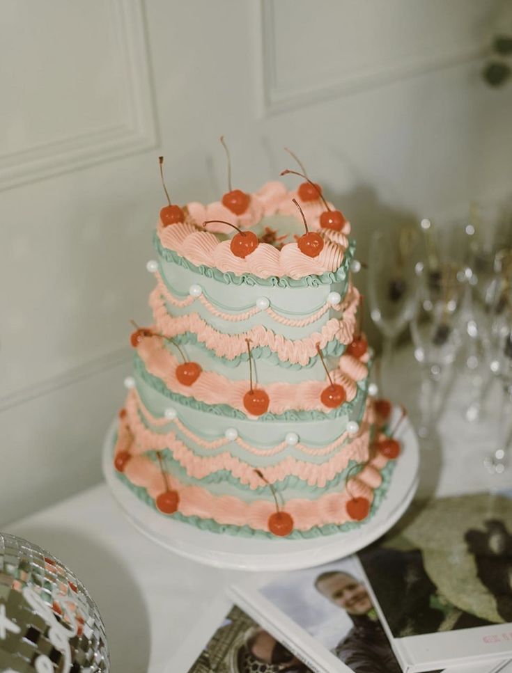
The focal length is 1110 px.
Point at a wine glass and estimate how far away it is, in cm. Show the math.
Location: (437, 329)
Opposite edges: (427, 436), (442, 262)
Size in pixels = sqrt((442 - 427)^2 + (436 - 262)^2) = 175 px
Actual size ≈ 18.4 cm
Distance = focal length * actual size / size in pixels = 1110 * 18.4 / 175 = 116.7 cm
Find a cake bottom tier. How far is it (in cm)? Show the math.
Location: (249, 479)
Opposite edges: (113, 461), (383, 496)
Size in pixels = sqrt((383 - 113)^2 + (496 - 461)^2) = 272 px
Actual size ≈ 23.4 cm
Distance = focal length * actual size / size in pixels = 1110 * 23.4 / 272 = 95.5 cm
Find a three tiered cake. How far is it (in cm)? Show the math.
Location: (256, 371)
Opposite edges: (247, 193), (261, 536)
Size in pixels = sqrt((261 - 247)^2 + (536 - 193)^2) = 343 px
Actual size ≈ 28.6 cm
Distance = focal length * actual size / size in pixels = 1110 * 28.6 / 343 = 92.6 cm
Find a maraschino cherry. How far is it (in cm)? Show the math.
Location: (234, 195)
Opposite edges: (221, 136), (239, 214)
Size in pixels = sqrt((239 - 221)^2 + (214 - 136)^2) = 80 px
Actual size ≈ 6.9 cm
Distance = focal length * actual size / size in pixels = 1110 * 6.9 / 80 = 95.7 cm
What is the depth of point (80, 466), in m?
1.182
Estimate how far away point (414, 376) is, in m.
1.275
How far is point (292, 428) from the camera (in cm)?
91.2
